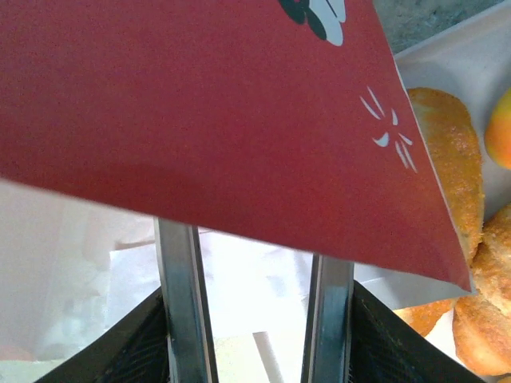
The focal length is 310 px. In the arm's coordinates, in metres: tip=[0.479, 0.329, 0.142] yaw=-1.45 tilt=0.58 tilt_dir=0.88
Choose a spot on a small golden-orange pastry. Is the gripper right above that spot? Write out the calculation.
Small golden-orange pastry: at (481, 323)
Where the gripper would land: (260, 296)
Gap right in the image ≈ 0.076 m
Gap up in the image ≈ -0.039 m
Image right, in the arm's axes = (cos(yaw), sin(yaw)) = (cos(-1.45), sin(-1.45)) = (0.121, -0.993)
Image up, in the arm's axes = (-sin(yaw), cos(yaw)) = (0.993, 0.121)
Move = gap right × image right + gap up × image up = 0.076 × (0.121, -0.993) + (-0.039) × (0.993, 0.121) = (-0.030, -0.080) m
Target = tip + move = (0.479, 0.329) + (-0.030, -0.080) = (0.449, 0.249) m
Distance to move = √((-0.030)² + (-0.080)²) = 0.085 m
Lined up (within 0.02 m)? 0.085 ≥ 0.02, so no
